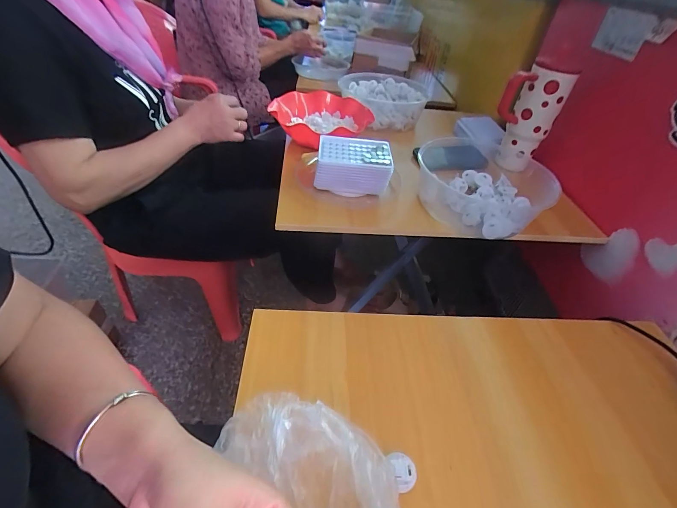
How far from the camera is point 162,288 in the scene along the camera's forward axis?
1.14 metres

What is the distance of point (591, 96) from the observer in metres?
0.82

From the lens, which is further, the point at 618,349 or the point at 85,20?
the point at 85,20

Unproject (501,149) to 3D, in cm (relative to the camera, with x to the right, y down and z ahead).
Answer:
(41.4, -26.6, 83.7)

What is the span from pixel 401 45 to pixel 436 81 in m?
0.50

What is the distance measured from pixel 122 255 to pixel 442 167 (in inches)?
31.39

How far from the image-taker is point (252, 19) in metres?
1.66

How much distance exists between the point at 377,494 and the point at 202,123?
2.305ft

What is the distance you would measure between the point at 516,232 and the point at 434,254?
611mm

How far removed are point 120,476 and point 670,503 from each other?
1.662 feet

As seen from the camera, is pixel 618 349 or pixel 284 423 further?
pixel 618 349

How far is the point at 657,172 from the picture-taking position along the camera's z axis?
32.35 inches

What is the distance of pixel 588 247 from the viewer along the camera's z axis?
0.70 m

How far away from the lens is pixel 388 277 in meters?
0.88

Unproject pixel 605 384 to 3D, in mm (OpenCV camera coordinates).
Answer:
(338, 165, 419)

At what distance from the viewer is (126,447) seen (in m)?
0.21

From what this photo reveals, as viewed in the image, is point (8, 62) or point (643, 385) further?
point (8, 62)

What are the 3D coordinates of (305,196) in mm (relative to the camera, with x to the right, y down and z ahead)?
(-61, -106, 614)

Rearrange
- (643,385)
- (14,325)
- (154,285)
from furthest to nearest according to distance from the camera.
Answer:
1. (154,285)
2. (643,385)
3. (14,325)

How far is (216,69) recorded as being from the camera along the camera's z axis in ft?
4.78

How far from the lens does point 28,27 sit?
63.4cm

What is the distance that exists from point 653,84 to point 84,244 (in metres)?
1.92

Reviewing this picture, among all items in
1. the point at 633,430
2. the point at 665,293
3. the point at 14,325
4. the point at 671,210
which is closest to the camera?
the point at 14,325
